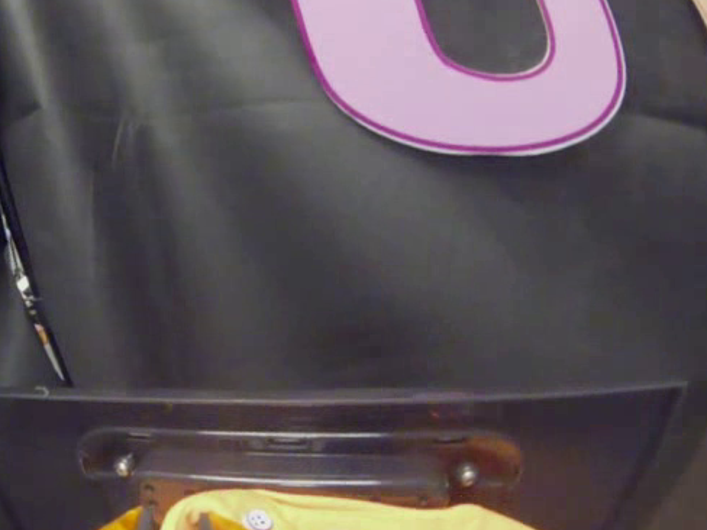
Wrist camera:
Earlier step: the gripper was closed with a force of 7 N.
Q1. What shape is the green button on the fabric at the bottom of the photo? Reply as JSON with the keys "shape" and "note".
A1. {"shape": "round", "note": "The button is white, not green."}

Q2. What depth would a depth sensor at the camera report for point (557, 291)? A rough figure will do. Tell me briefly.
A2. 41 centimeters, roughly.

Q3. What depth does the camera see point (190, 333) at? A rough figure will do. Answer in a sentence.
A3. The depth is 40 centimeters.

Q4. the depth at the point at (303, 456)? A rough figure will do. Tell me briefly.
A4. Around 16 centimeters.

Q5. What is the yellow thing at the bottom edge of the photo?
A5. It is a piece of yellow fabric with a button on it, probably part of a garment.

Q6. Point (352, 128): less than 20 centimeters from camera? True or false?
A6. false

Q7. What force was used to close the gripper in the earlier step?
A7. 7 N

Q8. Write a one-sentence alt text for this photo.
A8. A pink curved cutout lies on a dark, sheet-like surface above a dark panel with a long fitting and some yellow fabric.

